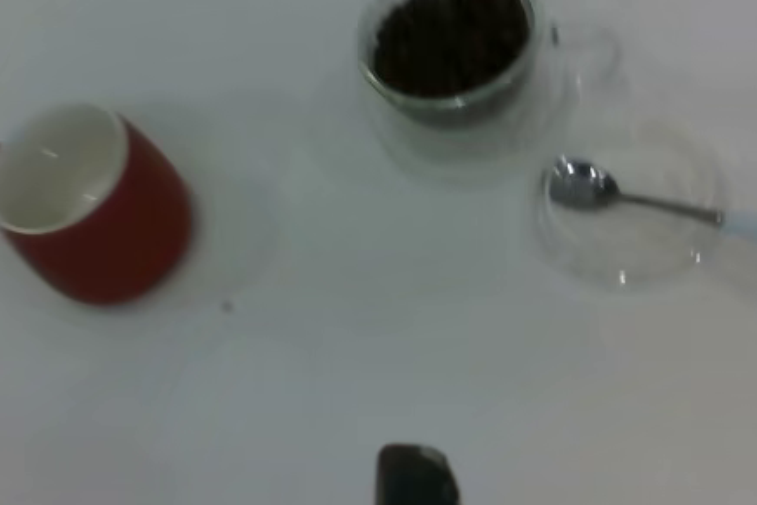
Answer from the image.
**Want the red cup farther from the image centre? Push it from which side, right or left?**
Right

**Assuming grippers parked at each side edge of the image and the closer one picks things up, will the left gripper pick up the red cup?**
Yes

